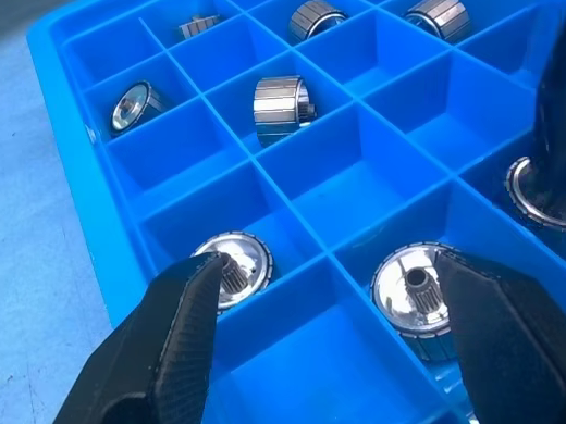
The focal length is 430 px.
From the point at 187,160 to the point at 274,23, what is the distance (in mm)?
105

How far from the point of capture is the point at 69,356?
0.171 m

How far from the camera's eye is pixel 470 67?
18.7 cm

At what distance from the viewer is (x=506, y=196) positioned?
0.154m

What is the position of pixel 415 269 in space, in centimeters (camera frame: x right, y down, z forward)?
(4.2, 1.8, 13.4)

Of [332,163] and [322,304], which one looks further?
[332,163]

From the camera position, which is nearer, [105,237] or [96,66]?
[105,237]

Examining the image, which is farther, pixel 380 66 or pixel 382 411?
pixel 380 66

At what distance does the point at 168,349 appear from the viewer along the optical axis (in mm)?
66

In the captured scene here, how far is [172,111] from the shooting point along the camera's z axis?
0.209m

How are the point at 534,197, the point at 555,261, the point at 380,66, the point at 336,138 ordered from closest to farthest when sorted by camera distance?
the point at 555,261, the point at 534,197, the point at 336,138, the point at 380,66

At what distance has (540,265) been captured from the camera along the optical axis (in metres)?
0.129

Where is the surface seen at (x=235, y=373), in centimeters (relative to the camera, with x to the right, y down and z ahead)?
(-1.7, 5.8, 15.1)

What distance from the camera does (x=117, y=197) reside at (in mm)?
155

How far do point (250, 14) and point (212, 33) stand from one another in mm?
25

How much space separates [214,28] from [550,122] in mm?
188

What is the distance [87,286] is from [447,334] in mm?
153

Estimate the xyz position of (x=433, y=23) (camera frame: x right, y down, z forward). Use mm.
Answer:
(75, -94, 216)

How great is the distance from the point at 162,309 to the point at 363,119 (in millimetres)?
136

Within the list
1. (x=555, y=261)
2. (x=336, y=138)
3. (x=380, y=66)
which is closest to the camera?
(x=555, y=261)

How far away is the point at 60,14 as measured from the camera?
10.41 inches

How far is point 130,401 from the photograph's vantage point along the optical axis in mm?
59

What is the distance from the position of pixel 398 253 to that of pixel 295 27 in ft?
0.528
